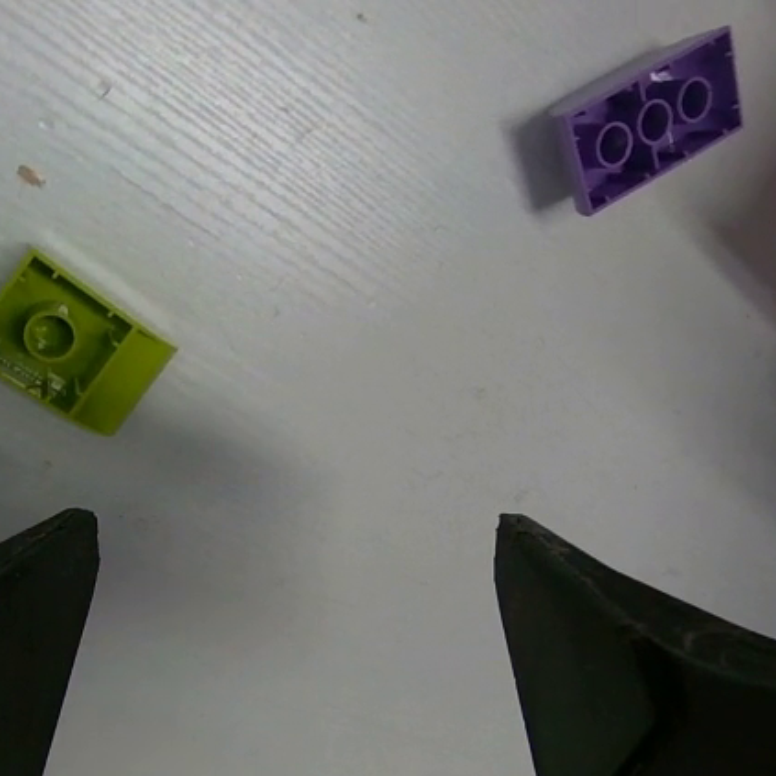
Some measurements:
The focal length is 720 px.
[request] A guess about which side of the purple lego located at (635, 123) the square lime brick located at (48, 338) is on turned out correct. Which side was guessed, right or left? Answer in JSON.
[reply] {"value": "left"}
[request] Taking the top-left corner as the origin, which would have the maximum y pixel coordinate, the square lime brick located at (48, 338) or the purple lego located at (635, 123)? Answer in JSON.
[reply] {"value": "the square lime brick"}
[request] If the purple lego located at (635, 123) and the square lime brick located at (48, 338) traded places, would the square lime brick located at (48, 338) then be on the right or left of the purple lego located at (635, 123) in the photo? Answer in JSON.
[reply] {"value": "right"}
